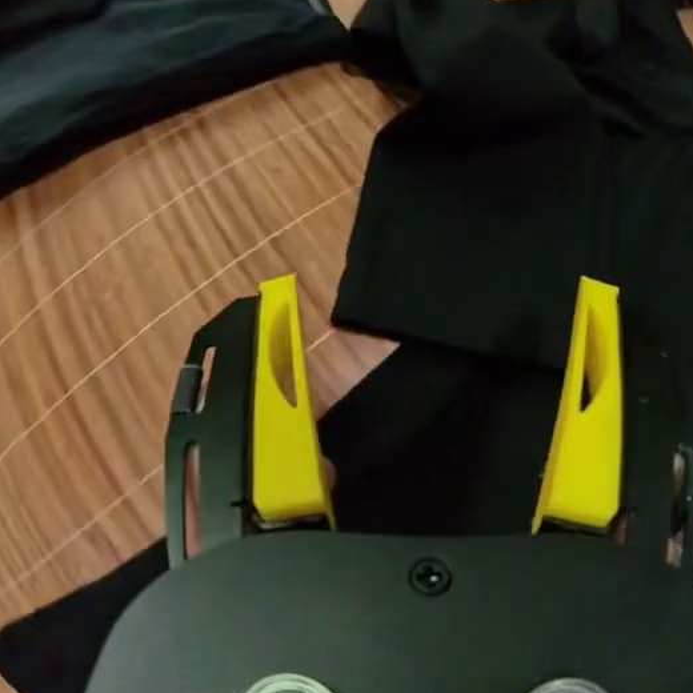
Input: What depth would a depth sensor at the camera report for the spot at pixel (211, 205)? Use a full sentence.
Output: Seen from the camera, the spot at pixel (211, 205) lies at a depth of 293 millimeters.
Input: I need to know if the spot at pixel (263, 129) is closer than 200 millimeters to the camera.
Output: No
Input: Camera-to-spot at pixel (419, 307) range? Use a full sentence.
Output: The distance from the camera to the spot at pixel (419, 307) is 284 millimeters.
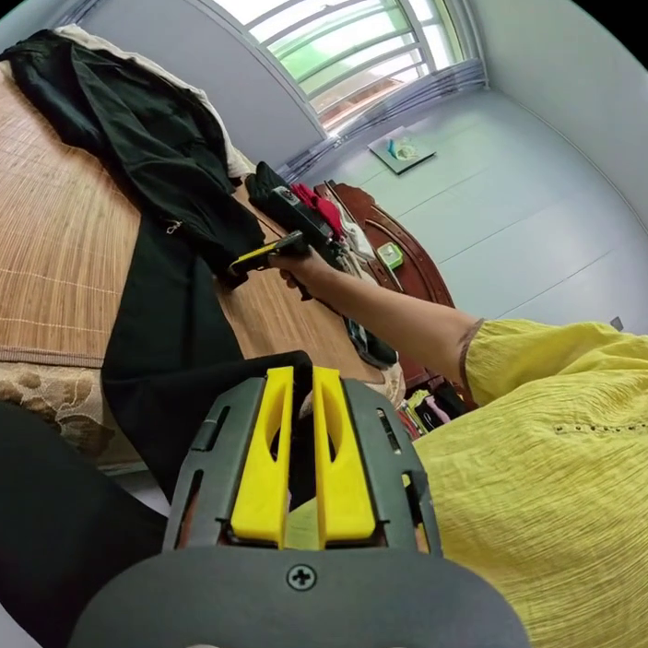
Input: What depth would a depth sensor at the camera report for the spot at pixel (171, 214)? Use a full sentence.
Output: Seen from the camera, the spot at pixel (171, 214) lies at a depth of 498 millimeters.
Input: I need to know if the spot at pixel (349, 361) is closer than 2000 millimeters to the camera.
Output: Yes
Input: Camera-to-spot at pixel (490, 236) range? Use a full sentence.
Output: The distance from the camera to the spot at pixel (490, 236) is 2165 millimeters.
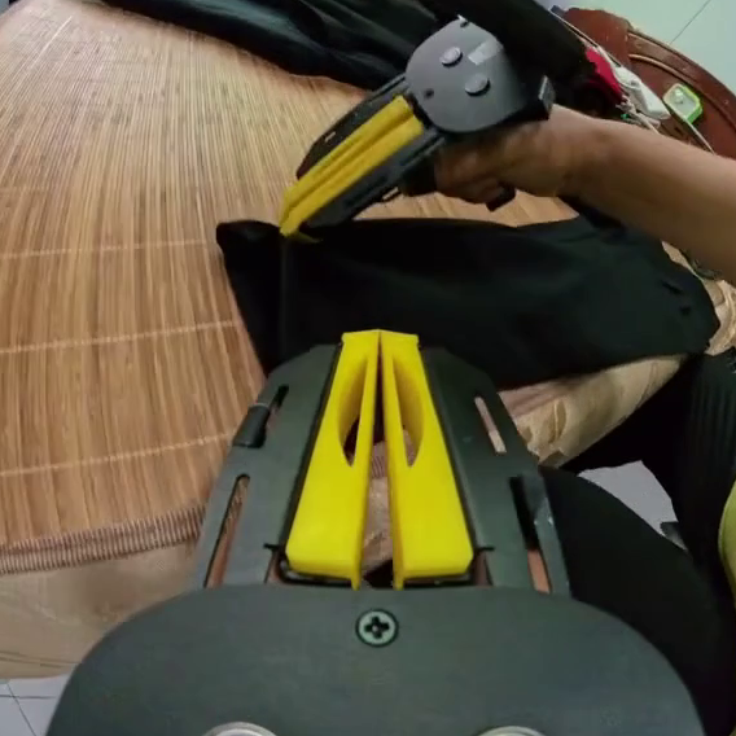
Input: What depth would a depth sensor at the camera report for the spot at pixel (92, 450)? Use a full sentence.
Output: Seen from the camera, the spot at pixel (92, 450) lies at a depth of 195 millimeters.
Input: I need to know if the spot at pixel (434, 314) is closer than 600 millimeters to the camera.
Output: Yes
Input: Camera-to-spot at pixel (106, 509) range? Use a full sentence.
Output: The distance from the camera to the spot at pixel (106, 509) is 185 millimeters.
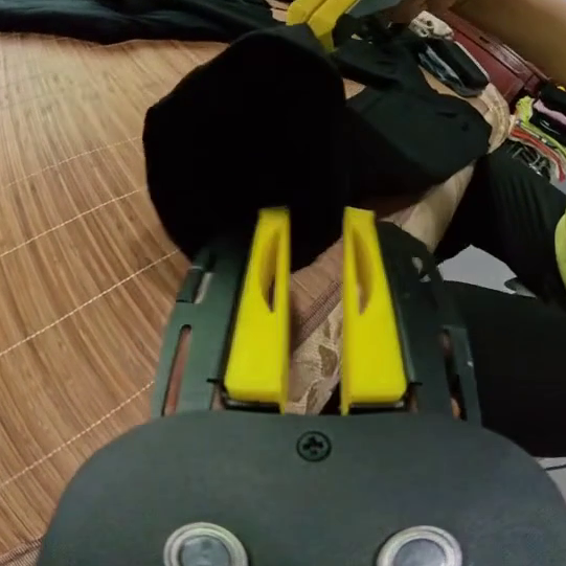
Input: What depth would a depth sensor at the camera report for the spot at pixel (83, 255)? Use a full sentence.
Output: Seen from the camera, the spot at pixel (83, 255) lies at a depth of 245 millimeters.
Input: I need to know if the spot at pixel (103, 253) is closer than 600 millimeters to the camera.
Output: Yes
Input: Camera-to-spot at pixel (535, 128) range? Use a full sentence.
Output: The distance from the camera to the spot at pixel (535, 128) is 1200 millimeters.
